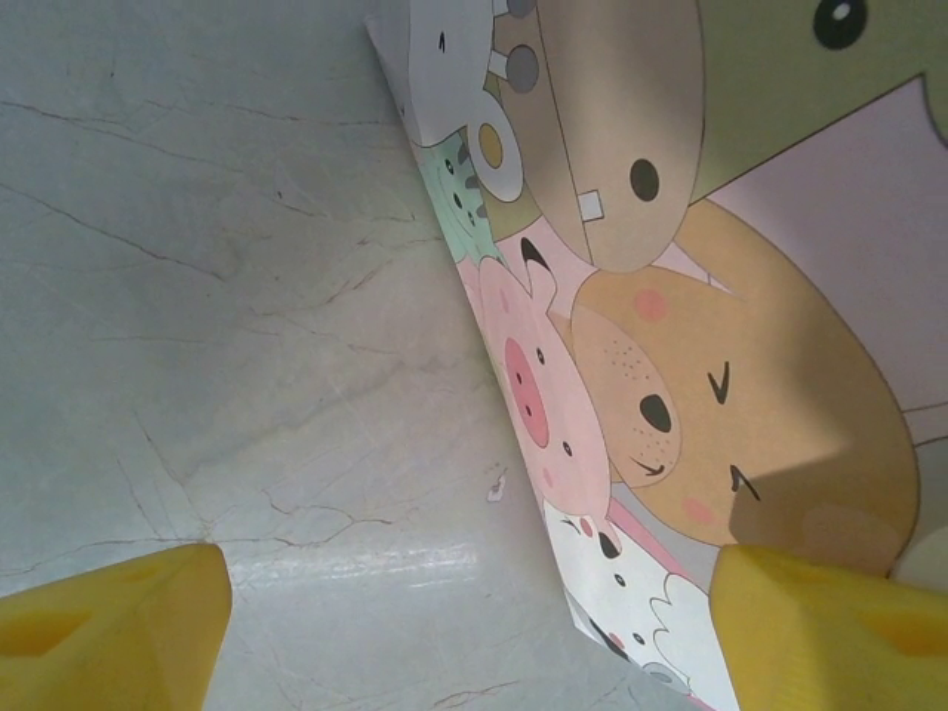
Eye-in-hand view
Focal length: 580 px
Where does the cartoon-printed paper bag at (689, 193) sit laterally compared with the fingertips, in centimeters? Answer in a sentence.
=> The left/right gap between the gripper fingers and the cartoon-printed paper bag at (689, 193) measures 3.1 centimeters right.
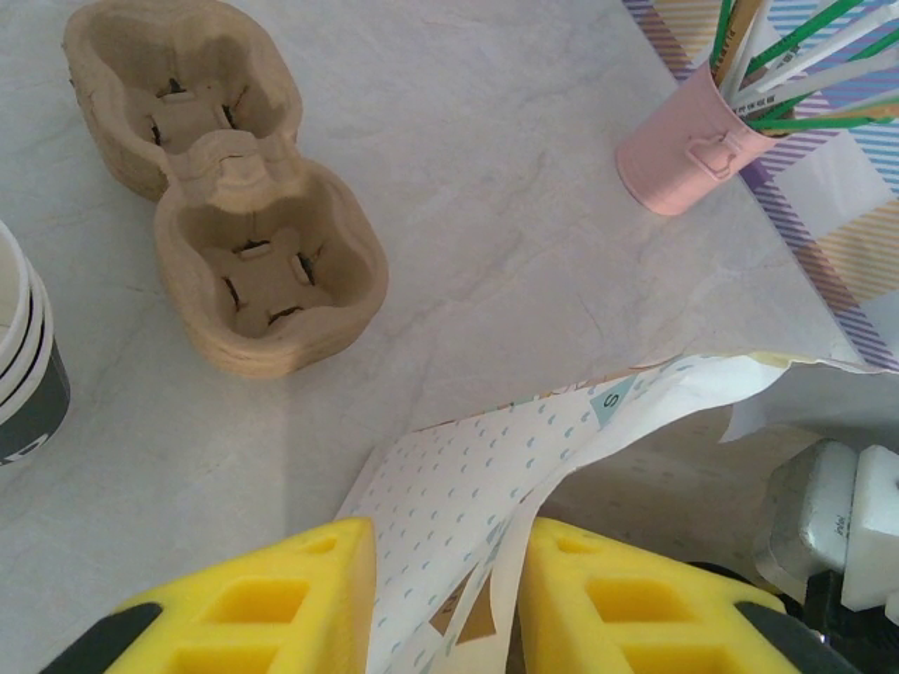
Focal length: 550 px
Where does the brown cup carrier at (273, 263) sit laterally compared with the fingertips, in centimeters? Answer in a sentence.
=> The left/right gap between the gripper fingers and the brown cup carrier at (273, 263) measures 9.7 centimeters left.
